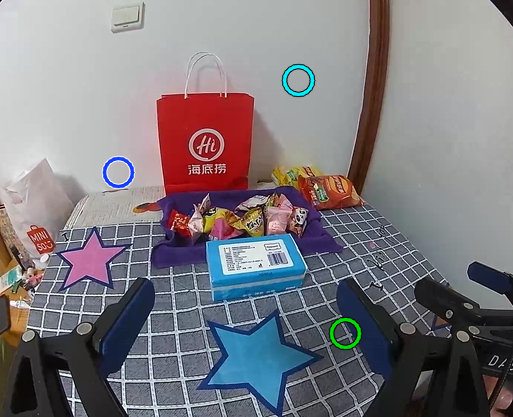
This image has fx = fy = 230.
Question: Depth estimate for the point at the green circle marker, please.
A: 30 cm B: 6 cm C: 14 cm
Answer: A

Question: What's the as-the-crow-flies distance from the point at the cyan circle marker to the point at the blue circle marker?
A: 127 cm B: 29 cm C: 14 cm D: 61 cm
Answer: D

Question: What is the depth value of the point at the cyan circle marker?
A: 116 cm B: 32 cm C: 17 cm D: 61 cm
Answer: D

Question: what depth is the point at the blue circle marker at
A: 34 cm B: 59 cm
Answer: B

